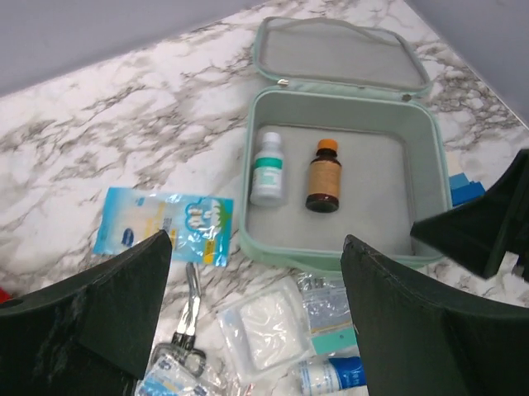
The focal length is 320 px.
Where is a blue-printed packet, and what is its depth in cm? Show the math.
Position in the image: (161, 223)
Edges: (100, 220), (231, 233)
Size in pixels = √((231 − 100)² + (233 − 220)²) = 132 px
True size ≈ 17.7 cm
Distance from the camera = focal length × true size ÷ size in pixels = 320 × 17.7 ÷ 132 = 42.9 cm
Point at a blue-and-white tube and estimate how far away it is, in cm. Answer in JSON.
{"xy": [330, 377], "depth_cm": 36.3}
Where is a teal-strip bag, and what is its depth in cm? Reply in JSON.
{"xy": [335, 333], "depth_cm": 39.3}
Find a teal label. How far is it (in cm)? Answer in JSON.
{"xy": [269, 163], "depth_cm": 42.7}
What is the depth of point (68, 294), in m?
0.079
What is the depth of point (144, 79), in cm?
52.1
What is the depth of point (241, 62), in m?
0.546
